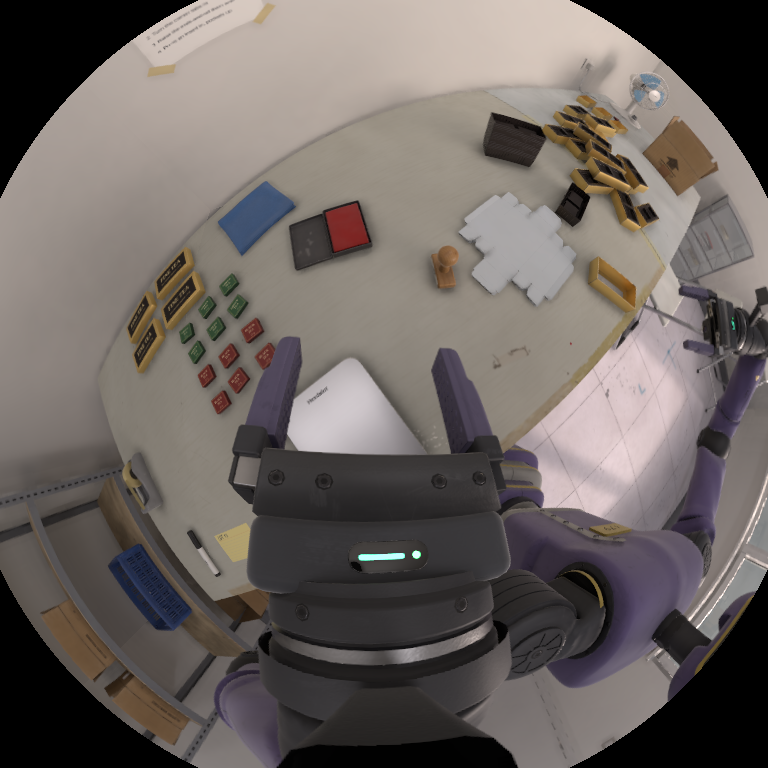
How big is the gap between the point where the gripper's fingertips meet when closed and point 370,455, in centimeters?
6.9

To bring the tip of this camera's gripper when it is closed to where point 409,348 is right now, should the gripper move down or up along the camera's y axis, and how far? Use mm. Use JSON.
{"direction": "up", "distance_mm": 41}

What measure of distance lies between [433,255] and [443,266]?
0.041 metres

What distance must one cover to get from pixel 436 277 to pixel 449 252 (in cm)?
6.5

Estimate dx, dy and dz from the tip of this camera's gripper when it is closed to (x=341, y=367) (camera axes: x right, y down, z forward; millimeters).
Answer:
(-58, -10, 262)

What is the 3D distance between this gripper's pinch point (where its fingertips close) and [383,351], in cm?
27.8

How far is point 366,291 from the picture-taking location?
408 millimetres

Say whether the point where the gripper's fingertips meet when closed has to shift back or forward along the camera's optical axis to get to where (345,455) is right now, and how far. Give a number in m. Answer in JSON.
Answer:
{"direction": "back", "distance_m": 0.060}

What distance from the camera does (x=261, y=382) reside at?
0.310 ft

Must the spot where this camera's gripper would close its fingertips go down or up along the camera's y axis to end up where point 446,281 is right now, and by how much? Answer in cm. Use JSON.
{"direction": "up", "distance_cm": 14.9}

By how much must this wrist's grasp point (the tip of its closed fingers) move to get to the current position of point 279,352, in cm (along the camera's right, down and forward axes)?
(-3.9, 0.1, -2.2)

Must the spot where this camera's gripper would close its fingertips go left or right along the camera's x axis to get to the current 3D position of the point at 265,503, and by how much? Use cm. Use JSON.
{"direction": "left", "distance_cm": 2.3}

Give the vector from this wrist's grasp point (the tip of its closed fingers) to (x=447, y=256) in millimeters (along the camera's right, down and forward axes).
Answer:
(97, -165, 197)

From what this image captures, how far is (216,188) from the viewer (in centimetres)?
39.7

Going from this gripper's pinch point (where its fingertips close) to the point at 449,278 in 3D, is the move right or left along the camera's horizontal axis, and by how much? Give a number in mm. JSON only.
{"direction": "right", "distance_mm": 113}

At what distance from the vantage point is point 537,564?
22.8 centimetres

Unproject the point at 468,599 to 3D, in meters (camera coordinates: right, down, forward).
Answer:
(0.018, 0.045, 0.039)

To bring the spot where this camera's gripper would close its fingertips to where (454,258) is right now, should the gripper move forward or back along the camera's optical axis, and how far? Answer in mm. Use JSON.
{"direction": "forward", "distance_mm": 198}

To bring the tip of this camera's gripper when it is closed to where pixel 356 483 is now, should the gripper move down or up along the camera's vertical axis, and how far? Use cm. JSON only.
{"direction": "down", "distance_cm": 4.1}
